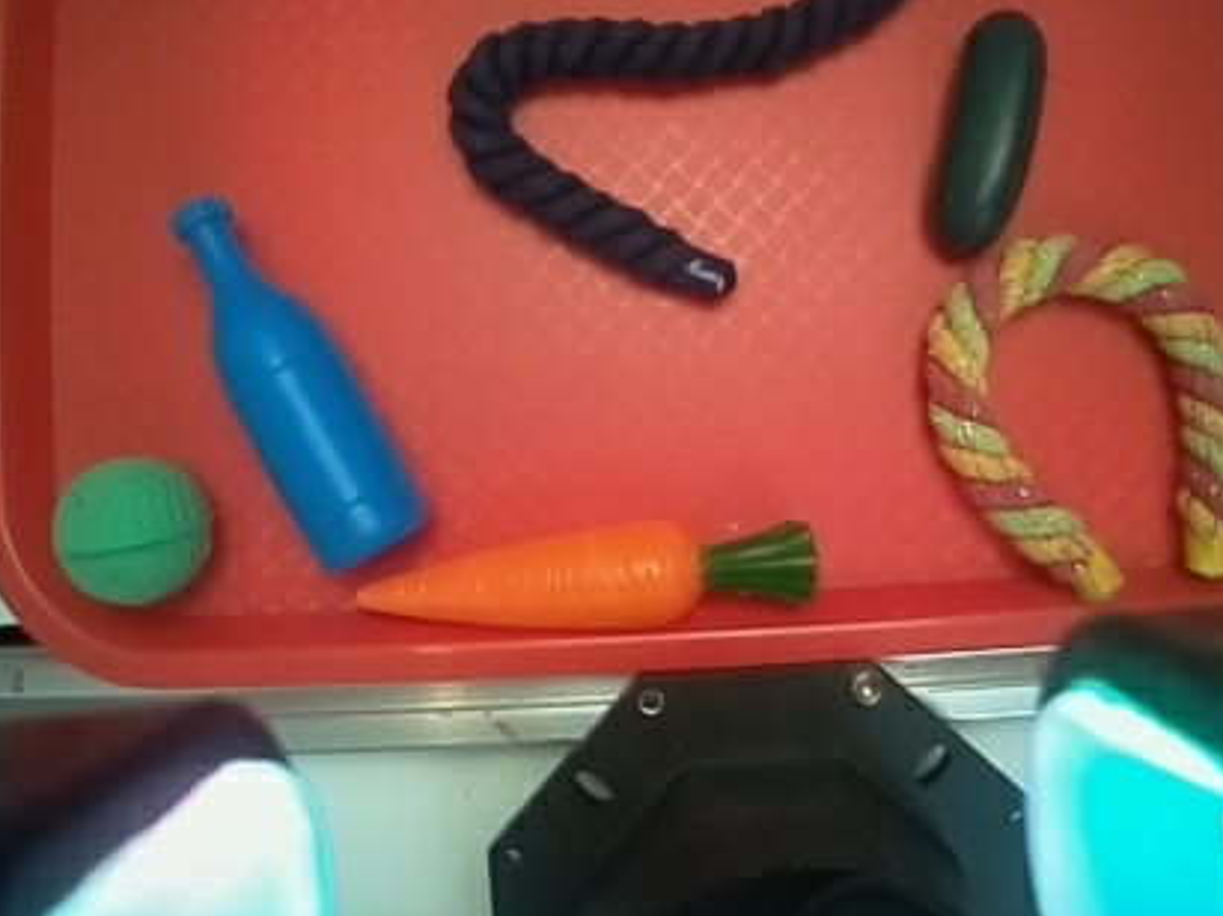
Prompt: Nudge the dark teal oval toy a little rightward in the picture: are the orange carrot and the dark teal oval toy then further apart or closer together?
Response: further apart

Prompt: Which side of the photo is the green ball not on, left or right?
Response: right

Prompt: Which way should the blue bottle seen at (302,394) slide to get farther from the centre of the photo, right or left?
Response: left

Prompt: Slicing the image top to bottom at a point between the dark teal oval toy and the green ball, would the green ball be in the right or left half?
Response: left

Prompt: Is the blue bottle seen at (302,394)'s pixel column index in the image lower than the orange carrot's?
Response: yes

